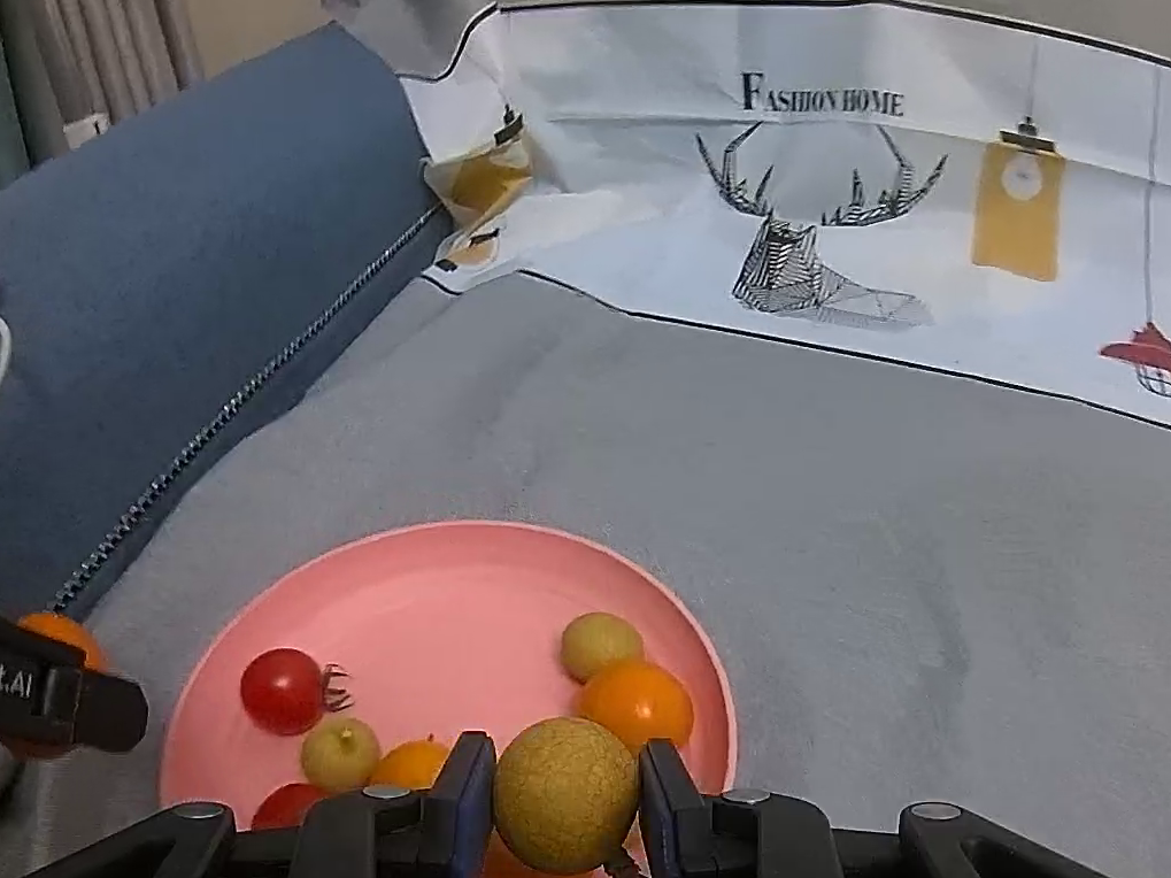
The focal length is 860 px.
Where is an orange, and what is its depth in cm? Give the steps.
Position in the image: (637, 700)
Endpoints: (596, 674), (686, 738)
Apparent size = √((686 − 596)² + (738 − 674)²) = 110 px
Physical size ≈ 3.6 cm
Distance from the camera = focal length × physical size ÷ apparent size = 860 × 3.6 ÷ 110 = 28.1 cm
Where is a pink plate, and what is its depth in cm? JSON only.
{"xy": [446, 617], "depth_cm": 33.5}
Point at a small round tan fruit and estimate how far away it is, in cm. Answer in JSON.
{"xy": [567, 793], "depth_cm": 12.5}
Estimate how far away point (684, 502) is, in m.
0.387
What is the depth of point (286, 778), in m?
0.291
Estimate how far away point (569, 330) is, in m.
0.485
